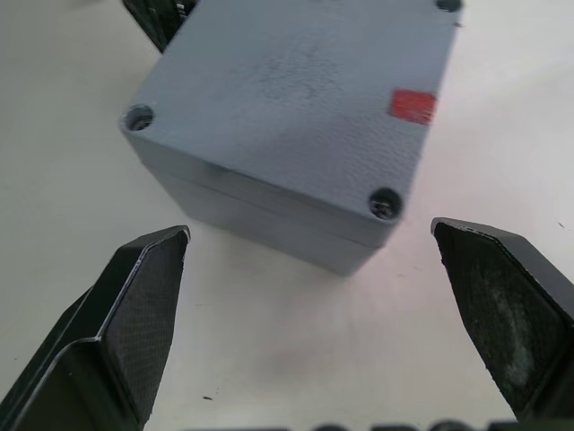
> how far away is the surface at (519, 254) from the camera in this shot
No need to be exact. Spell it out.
Three inches.
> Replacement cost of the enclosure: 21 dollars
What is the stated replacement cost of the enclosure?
The stated replacement cost is 21 dollars.
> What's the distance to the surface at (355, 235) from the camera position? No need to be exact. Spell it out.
Four inches.
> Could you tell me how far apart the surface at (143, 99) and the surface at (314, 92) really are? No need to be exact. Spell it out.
Two inches.
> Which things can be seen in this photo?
A grey box with a small red mark, black gripper fingers and a pale surface are in view.
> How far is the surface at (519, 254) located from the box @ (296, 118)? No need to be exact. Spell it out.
Two inches.
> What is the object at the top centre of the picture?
It is a grey box with screws recessed in its corners.
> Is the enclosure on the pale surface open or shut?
It is shut.
